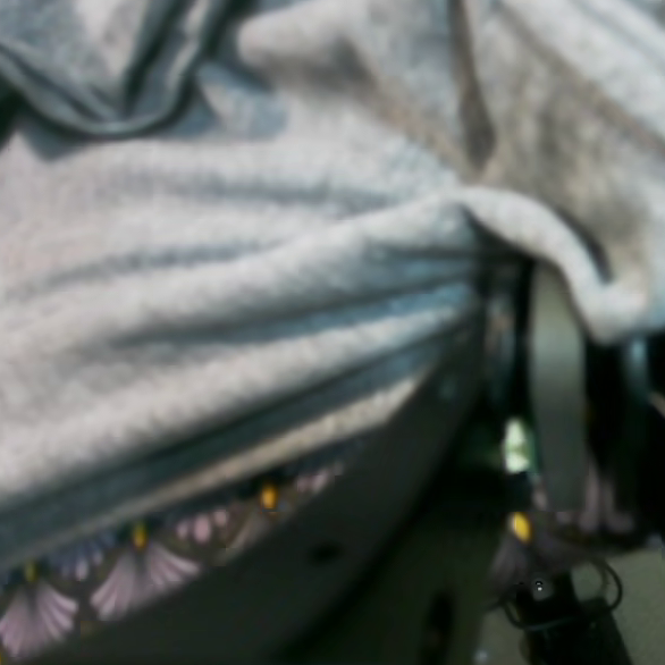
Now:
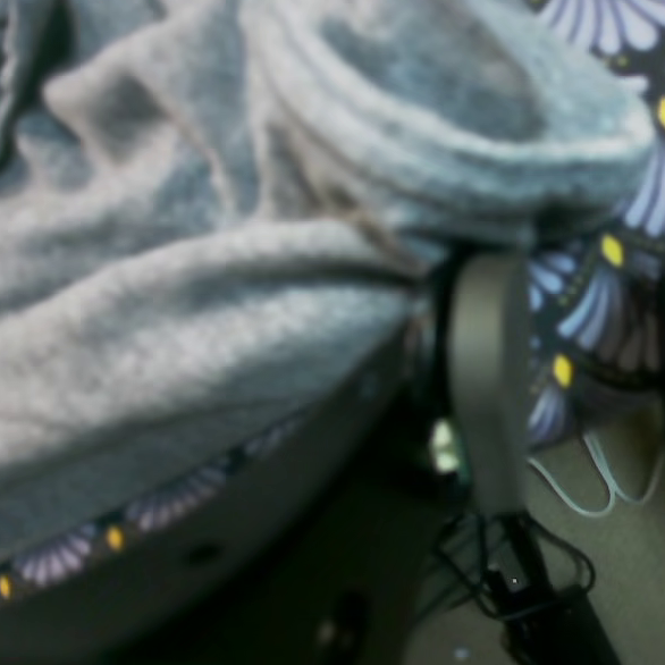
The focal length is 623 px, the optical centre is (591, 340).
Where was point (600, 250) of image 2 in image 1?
out of view
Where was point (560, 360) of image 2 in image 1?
out of view
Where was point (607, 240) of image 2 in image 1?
out of view
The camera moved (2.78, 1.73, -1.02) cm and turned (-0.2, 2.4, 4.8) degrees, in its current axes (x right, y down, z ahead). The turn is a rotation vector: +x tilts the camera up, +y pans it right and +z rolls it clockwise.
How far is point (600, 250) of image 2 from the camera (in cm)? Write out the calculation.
Match in image 1: out of view, so can't triangulate
Estimated depth ≈ 12.1 cm
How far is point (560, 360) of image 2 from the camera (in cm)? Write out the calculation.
Match in image 1: out of view, so can't triangulate
Estimated depth ≈ 12.3 cm
